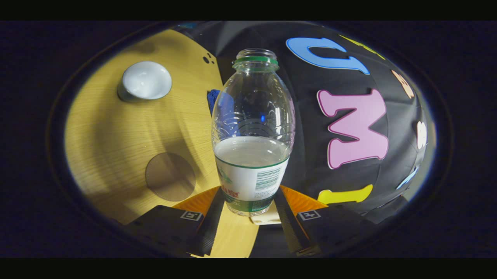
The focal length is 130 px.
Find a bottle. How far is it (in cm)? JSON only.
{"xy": [252, 111], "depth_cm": 7.7}
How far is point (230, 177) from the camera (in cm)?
10.3
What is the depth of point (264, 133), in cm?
8.2
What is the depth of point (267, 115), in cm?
7.8
